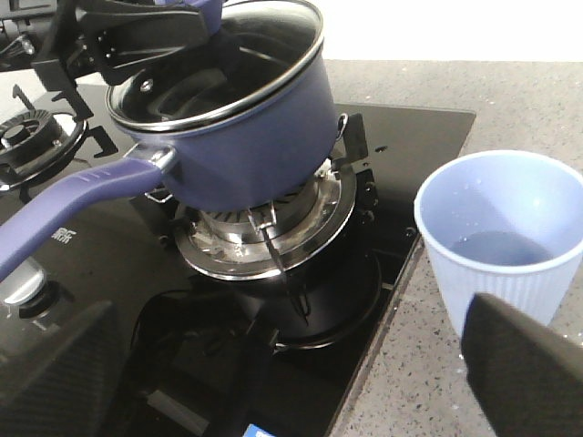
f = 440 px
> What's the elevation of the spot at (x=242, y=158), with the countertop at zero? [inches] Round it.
Its height is 5 inches.
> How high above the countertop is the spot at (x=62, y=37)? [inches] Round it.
It's 8 inches up.
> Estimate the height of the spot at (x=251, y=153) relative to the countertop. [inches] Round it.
Its height is 5 inches.
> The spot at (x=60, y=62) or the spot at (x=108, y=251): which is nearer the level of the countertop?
It's the spot at (x=108, y=251).
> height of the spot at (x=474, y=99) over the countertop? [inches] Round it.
It's 0 inches up.
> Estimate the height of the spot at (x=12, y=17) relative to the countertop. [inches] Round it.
Its height is 9 inches.
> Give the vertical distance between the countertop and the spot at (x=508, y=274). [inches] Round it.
Its height is 4 inches.
